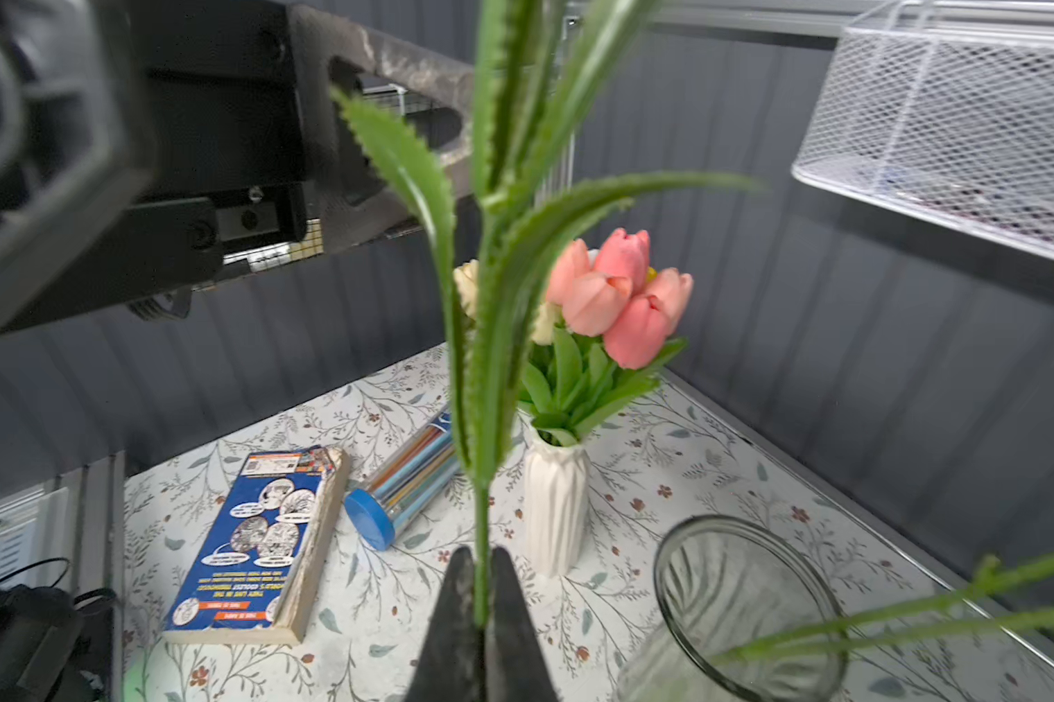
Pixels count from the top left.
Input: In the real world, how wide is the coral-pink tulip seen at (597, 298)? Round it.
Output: About 3 cm.
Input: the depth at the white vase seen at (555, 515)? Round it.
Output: About 43 cm.
